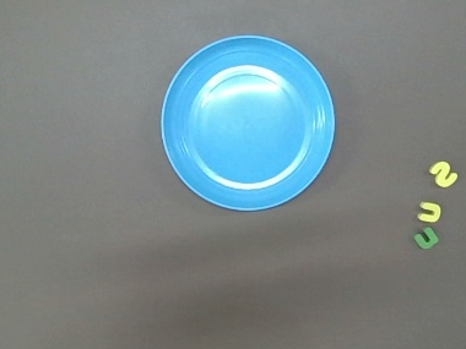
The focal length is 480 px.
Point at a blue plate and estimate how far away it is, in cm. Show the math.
Pixel: (248, 110)
Opposite edges: (248, 36), (248, 210)
Span in the image = 210 - 36 = 174 px
Physical span ~ 19.7 cm
Depth = focal length * physical span / span in the image = 480 * 19.7 / 174 = 54.3 cm
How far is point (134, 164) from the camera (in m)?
0.57
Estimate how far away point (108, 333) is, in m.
0.60
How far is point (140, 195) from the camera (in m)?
0.58
